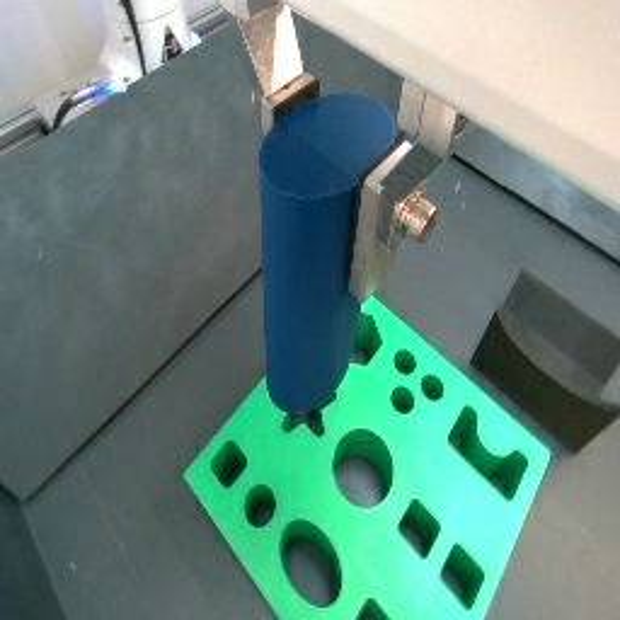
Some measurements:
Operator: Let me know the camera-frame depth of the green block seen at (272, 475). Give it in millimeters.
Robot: About 328 mm from the camera.
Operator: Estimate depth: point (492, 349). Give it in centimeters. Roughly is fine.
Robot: Somewhere near 40 cm.
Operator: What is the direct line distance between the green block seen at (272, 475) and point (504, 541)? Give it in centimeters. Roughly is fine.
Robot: Roughly 19 cm in a straight line.
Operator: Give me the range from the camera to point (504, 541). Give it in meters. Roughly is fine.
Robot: Maybe 0.30 m.
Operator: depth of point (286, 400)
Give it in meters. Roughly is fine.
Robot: I'd say 0.18 m.
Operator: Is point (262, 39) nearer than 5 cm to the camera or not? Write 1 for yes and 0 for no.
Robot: 0
